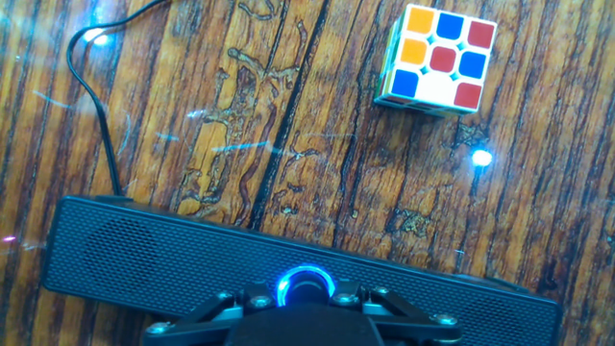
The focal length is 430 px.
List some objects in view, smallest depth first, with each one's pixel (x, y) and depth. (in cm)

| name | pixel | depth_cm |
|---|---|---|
| rubik's cube | [435, 62] | 26.2 |
| black soundbar speaker | [123, 252] | 26.3 |

